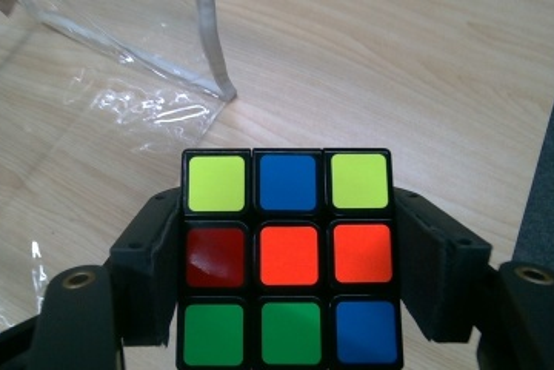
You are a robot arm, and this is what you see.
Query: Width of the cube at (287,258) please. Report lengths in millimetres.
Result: 14 millimetres
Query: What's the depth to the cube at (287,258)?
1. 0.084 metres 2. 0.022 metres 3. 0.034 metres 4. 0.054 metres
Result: 1
